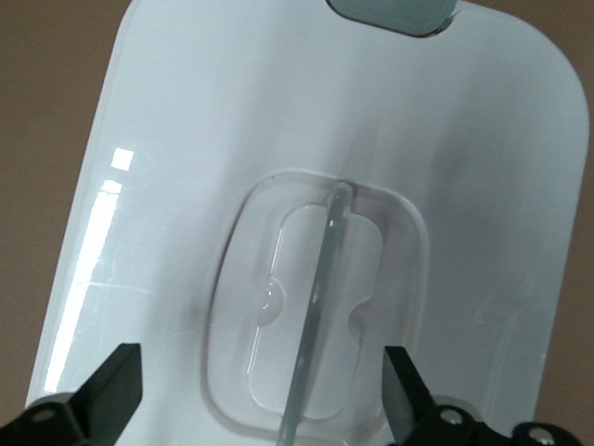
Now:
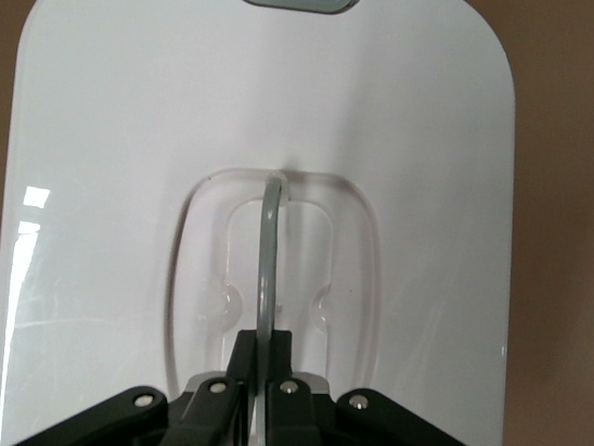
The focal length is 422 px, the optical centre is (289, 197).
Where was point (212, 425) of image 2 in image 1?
on the gripper
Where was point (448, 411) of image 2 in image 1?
out of view
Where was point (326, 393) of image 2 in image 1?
on the gripper
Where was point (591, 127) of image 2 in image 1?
out of view
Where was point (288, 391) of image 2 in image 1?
on the gripper
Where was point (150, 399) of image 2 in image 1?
on the gripper
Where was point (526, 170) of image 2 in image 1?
out of view
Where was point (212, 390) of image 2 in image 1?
on the gripper
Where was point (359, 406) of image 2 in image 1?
on the gripper
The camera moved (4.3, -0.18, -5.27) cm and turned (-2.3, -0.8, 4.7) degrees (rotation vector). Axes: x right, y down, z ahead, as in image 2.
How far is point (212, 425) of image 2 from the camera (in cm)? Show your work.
Same point in image 1: it moves with the camera, so can't triangulate
Estimated depth ≈ 9.4 cm
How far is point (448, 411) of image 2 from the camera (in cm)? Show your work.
Same point in image 1: out of view, so can't triangulate
Estimated depth ≈ 20.1 cm
